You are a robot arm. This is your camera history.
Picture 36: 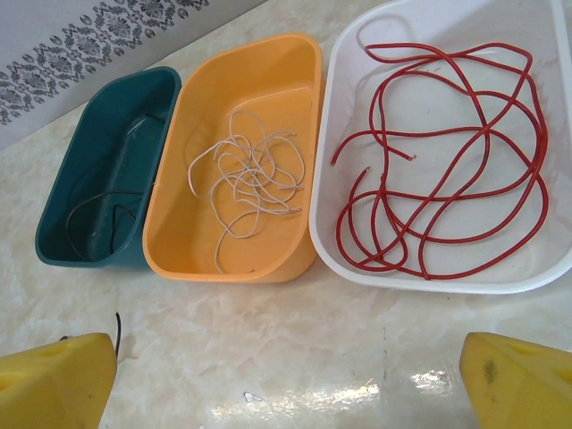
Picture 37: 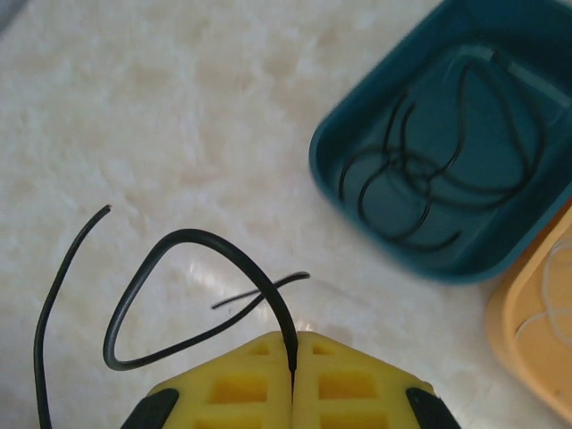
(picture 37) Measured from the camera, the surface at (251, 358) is 2.9 inches away.
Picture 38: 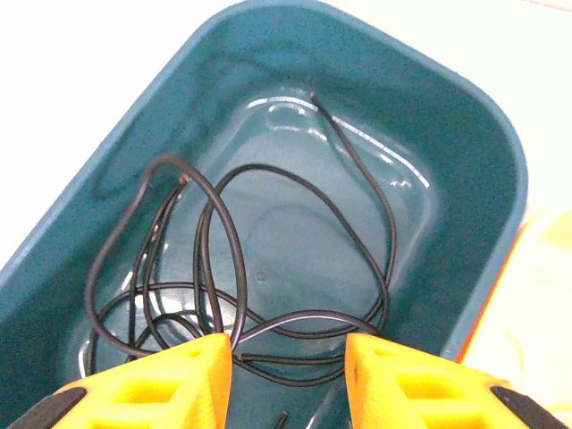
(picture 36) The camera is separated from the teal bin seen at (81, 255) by 16.7 inches.
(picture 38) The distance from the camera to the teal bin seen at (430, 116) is 6.9 inches.
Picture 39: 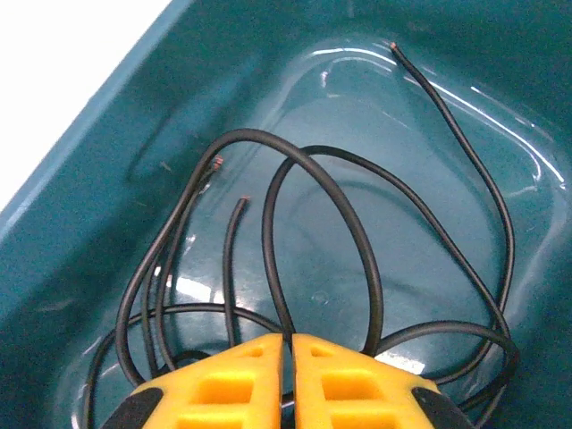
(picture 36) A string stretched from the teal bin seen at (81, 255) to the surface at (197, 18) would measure 14.1 inches.
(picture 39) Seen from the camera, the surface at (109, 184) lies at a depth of 4.2 inches.
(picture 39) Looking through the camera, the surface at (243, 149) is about 5.9 inches away.
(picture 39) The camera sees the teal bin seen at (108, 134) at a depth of 3.7 inches.
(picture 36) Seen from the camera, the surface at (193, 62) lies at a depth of 19.9 inches.
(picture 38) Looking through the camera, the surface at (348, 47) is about 6.7 inches away.
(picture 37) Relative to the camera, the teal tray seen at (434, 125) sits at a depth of 12.8 inches.
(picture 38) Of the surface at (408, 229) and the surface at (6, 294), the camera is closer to the surface at (6, 294).
